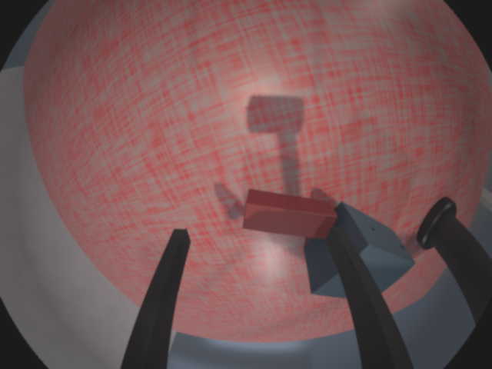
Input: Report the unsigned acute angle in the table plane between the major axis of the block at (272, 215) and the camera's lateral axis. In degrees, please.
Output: 7°
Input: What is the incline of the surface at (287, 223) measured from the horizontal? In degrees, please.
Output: 0°
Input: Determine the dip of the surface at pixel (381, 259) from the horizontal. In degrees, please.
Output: 0°
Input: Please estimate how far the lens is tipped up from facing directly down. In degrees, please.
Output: 27°
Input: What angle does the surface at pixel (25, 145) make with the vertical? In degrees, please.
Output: 0°
